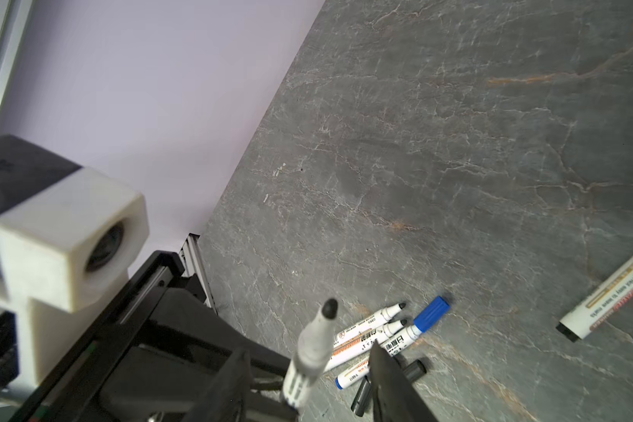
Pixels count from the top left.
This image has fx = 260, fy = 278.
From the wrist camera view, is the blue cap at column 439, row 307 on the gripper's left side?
No.
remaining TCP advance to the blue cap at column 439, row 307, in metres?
Roughly 0.113 m.
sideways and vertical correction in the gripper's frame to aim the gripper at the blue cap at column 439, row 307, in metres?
Right 0.121 m and down 0.090 m.
